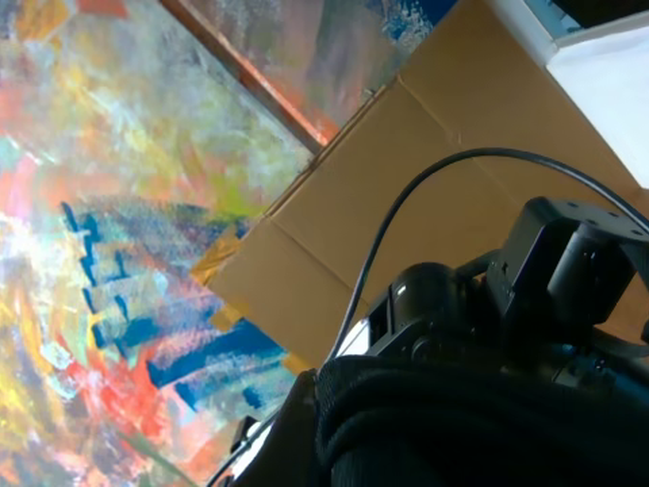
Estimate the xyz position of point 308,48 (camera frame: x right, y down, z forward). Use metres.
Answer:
(-0.030, -0.386, 0.861)

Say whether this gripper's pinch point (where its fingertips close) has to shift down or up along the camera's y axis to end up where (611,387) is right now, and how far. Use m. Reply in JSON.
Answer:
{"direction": "down", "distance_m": 0.048}

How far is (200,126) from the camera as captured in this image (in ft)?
2.965

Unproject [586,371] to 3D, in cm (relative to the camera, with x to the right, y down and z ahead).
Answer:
(15.6, 7.6, 25.8)

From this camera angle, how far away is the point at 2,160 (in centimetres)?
90.8

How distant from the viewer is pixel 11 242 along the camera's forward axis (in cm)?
95.5

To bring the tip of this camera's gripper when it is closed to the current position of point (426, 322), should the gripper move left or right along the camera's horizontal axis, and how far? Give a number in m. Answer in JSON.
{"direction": "right", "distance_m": 0.061}

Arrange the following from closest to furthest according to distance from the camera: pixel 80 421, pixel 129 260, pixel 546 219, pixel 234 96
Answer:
1. pixel 546 219
2. pixel 234 96
3. pixel 129 260
4. pixel 80 421

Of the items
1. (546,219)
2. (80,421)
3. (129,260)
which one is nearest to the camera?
(546,219)

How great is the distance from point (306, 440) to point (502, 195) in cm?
95.7

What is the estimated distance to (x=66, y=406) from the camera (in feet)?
3.501

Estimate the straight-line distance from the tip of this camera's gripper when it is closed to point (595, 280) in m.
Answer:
0.222

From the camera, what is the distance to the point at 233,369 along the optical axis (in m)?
1.059

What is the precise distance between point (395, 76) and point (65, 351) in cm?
95.9

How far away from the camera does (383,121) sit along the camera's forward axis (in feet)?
2.858

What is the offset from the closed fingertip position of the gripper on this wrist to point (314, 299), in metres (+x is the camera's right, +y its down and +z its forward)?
(-0.023, 0.089, 0.873)

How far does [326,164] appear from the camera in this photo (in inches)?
35.05

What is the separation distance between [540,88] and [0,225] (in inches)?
45.70

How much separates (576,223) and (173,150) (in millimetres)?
829

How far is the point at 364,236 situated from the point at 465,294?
0.638 metres

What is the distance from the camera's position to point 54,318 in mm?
1005

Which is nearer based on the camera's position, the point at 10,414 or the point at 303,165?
the point at 303,165

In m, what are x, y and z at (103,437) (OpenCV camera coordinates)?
(-0.550, 0.484, 1.095)

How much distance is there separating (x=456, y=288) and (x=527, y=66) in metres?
0.739

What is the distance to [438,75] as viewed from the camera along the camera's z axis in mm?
848

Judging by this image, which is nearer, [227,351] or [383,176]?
[383,176]

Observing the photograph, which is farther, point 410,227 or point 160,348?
point 160,348
